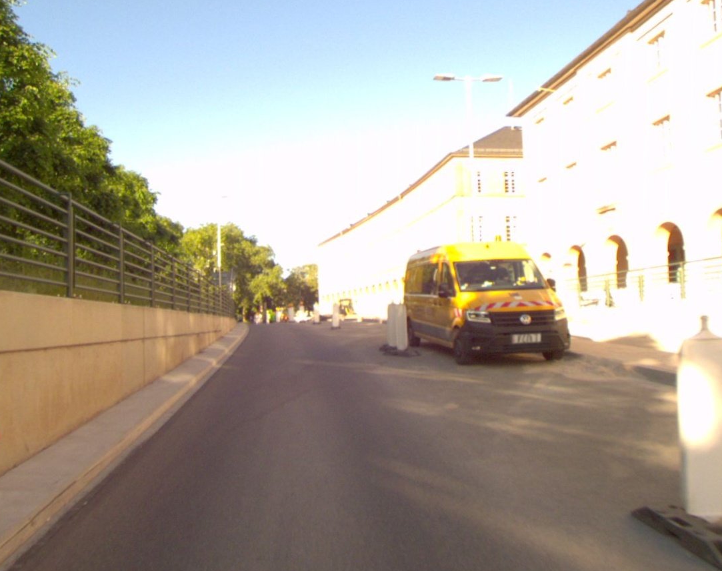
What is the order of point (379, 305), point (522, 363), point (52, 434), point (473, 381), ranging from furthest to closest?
point (379, 305) > point (522, 363) > point (473, 381) > point (52, 434)

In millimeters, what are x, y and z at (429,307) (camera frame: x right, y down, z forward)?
(1528, 506, 14285)

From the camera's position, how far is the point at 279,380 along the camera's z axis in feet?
37.1

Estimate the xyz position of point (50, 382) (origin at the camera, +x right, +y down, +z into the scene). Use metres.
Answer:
(-3.00, 0.93, 5.58)

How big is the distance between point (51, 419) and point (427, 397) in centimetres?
534

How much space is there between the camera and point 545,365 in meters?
12.2

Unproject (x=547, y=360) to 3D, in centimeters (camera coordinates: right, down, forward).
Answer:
(356, 146, 1219)

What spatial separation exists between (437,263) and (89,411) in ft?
29.1

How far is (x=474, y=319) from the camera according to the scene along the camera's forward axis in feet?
37.7

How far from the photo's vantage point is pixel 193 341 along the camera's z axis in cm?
1389

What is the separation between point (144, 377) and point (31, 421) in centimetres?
392

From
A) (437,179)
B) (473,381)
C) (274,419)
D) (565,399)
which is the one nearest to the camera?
(274,419)

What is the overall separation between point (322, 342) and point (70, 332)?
1390 cm

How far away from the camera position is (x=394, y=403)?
340 inches

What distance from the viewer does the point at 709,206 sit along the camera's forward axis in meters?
24.4

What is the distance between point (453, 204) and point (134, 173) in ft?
85.8

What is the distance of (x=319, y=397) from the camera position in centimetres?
925

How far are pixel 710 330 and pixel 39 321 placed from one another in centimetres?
1696

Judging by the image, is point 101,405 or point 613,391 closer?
point 101,405

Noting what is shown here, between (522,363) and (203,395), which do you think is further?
(522,363)

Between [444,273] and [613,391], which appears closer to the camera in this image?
[613,391]

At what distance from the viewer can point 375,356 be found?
14933 millimetres

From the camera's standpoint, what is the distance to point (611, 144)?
30805 mm
